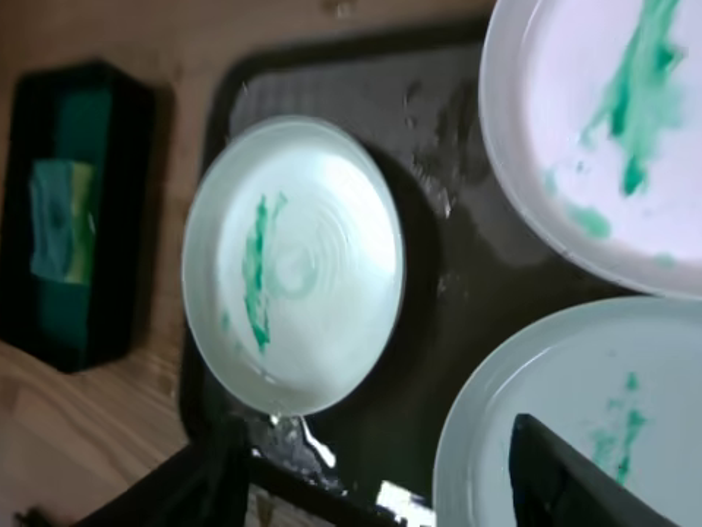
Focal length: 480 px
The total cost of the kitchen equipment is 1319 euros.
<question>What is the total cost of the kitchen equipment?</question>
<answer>1319 euros.</answer>
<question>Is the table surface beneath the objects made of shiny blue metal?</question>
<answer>No, it appears to be brown wood.</answer>
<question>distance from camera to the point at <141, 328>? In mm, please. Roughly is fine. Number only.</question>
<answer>421</answer>
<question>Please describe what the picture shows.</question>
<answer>The picture shows pale plates with green smears on a dark, wet tray, beside a black container holding a sponge on a wooden surface.</answer>
